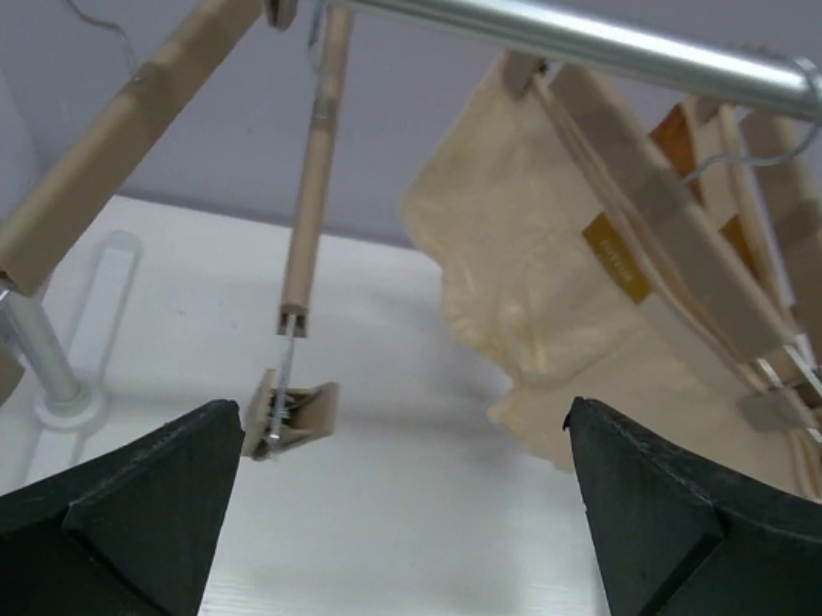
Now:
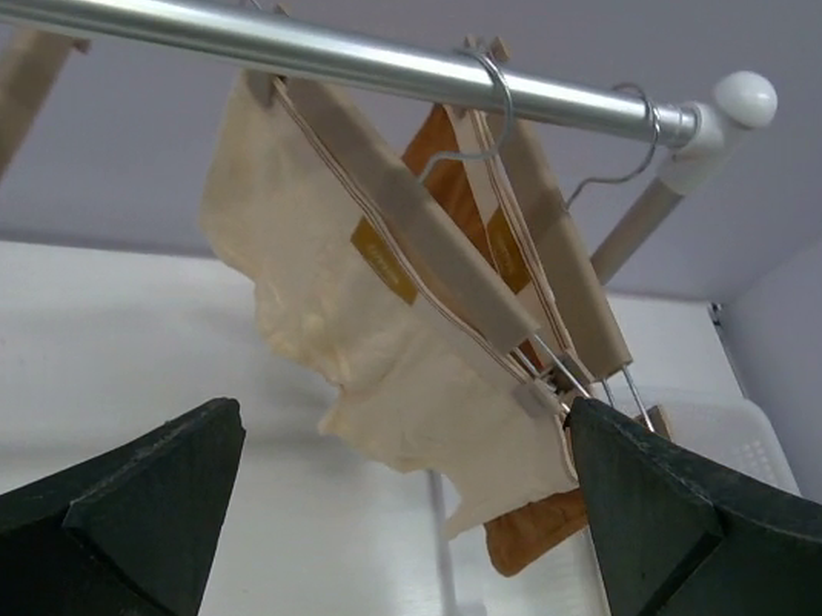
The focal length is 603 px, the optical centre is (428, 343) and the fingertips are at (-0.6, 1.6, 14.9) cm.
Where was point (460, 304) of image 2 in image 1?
[702, 308]
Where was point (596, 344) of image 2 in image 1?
out of view
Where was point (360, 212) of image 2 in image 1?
[599, 208]
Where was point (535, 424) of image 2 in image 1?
[758, 438]
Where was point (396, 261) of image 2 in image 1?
[633, 259]
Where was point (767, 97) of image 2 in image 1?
out of view
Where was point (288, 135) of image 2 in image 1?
[534, 128]
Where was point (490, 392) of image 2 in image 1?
[709, 400]
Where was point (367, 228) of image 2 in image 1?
[605, 224]
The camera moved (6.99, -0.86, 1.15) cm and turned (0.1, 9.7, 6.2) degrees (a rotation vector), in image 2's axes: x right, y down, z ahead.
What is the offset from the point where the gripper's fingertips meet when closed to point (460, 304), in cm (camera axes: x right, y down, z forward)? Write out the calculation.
In image 1: (702, 308)
Lens distortion: small
Without the rotation = (702, 308) rotated by (-0.1, -9.7, -6.2) degrees = (582, 289)
Shift in x = 582 - 460 = 122 px
Pixels from centre = 582 - 428 = 154 px
Depth = (focal length * move right - pixels from centre * move ahead) / shift = (603 * 6.99 - 154 * 1.15) / 122 = (4214.97 - 177.1) / 122 = 4037.87 / 122 = 33.1 cm
Right of the camera = (x - centre x) * depth / focal length = (460 - 428) * 33.1 / 603 = 1.8 cm
Down from the camera = (y - centre y) * depth / focal length = (304 - 343) * 33.1 / 603 = -2.1 cm
From the fingertips = (right, down, depth) - fingertips = (1.8, -2.1, 33.1) - (-0.6, 1.6, 14.9) = (2.4, -3.7, 18.2) cm
Between the fingers? no
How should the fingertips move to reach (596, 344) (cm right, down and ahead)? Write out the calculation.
In image 1: out of view, so can't triangulate
Estimated depth ≈ 33.1 cm
Right of the camera = (x - centre x) * depth / focal length = (596 - 428) * 33.1 / 603 = 9.2 cm
Down from the camera = (y - centre y) * depth / focal length = (344 - 343) * 33.1 / 603 = 0.1 cm
From the fingertips = (right, down, depth) - fingertips = (9.2, 0.1, 33.1) - (-0.6, 1.6, 14.9) = (9.8, -1.5, 18.2) cm
Between the fingers? no
